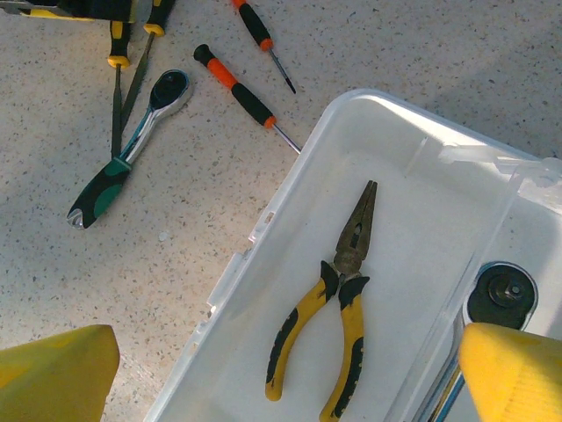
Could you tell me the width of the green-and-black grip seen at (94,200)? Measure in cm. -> 2.2
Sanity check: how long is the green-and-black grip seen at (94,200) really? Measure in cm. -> 5.2
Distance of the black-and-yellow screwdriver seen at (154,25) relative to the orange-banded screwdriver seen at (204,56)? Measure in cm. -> 6.2
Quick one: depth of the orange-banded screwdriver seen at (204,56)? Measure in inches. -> 11.3
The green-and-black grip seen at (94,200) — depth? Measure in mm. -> 267
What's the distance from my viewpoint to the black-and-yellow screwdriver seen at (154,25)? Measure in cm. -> 30.4
